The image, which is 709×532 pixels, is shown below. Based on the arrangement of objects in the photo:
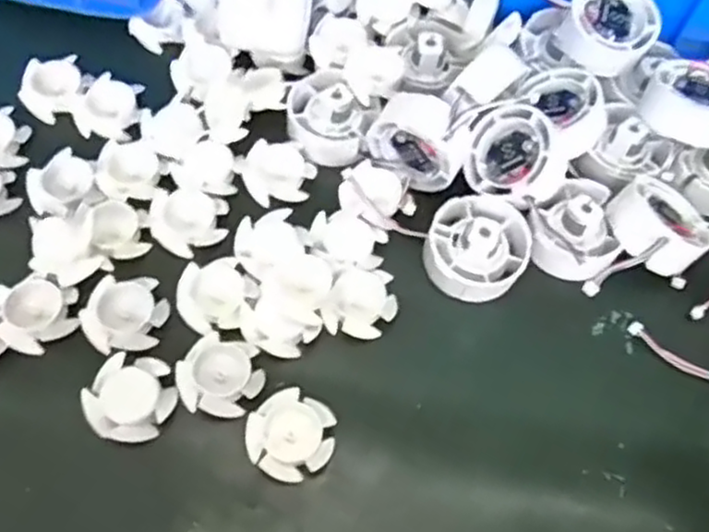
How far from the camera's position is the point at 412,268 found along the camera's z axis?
40.0 centimetres

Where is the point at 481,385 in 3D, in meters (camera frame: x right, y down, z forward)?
(0.065, 0.062, 0.371)

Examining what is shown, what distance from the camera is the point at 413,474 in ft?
1.123

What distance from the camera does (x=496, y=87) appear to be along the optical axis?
404 millimetres

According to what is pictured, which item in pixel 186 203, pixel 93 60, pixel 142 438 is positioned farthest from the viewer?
pixel 93 60

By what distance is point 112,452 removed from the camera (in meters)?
0.358

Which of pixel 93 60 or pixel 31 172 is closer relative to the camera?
pixel 31 172

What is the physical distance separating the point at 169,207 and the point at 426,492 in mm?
199

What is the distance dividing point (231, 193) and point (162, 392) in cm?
12.1

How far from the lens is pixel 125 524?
34.4 centimetres

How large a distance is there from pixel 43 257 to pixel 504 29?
29.7 centimetres

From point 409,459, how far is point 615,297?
15.5 cm

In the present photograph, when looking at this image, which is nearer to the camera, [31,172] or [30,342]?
[30,342]

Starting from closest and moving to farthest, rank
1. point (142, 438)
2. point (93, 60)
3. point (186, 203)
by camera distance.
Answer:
point (142, 438) < point (186, 203) < point (93, 60)

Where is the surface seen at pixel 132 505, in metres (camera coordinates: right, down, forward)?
(-0.107, 0.115, 0.346)

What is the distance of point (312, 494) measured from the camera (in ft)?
1.096

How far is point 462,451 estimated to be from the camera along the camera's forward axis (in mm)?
351

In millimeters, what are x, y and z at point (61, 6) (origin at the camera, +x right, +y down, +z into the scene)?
(-182, -161, 446)

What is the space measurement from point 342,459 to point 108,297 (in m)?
0.142

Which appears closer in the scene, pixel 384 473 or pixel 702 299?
pixel 384 473

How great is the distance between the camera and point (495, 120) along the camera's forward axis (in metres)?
0.406

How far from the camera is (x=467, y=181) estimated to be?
408 mm

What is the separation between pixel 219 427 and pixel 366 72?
0.220 m
